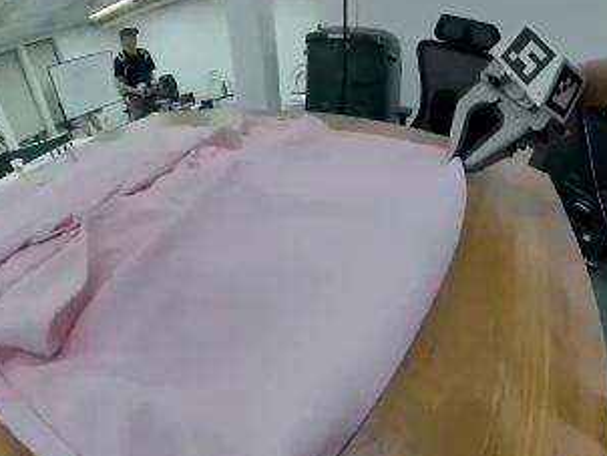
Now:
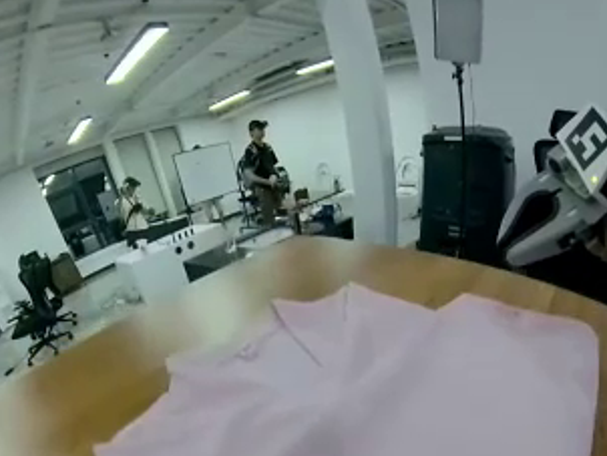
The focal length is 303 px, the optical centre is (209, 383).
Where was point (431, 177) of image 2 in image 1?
[313, 74]
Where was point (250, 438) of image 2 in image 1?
[59, 230]
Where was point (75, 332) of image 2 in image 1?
out of view
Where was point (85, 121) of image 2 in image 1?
out of view
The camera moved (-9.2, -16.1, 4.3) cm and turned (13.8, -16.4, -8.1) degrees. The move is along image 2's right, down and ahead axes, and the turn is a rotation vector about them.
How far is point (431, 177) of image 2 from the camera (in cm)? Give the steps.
Match in image 1: (313, 74)
Lens distortion: too large to triangulate
Estimated depth ≈ 147.4 cm
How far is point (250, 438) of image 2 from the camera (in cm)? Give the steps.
Match in image 1: (59, 230)
Lens distortion: too large to triangulate
Estimated depth ≈ 31.2 cm
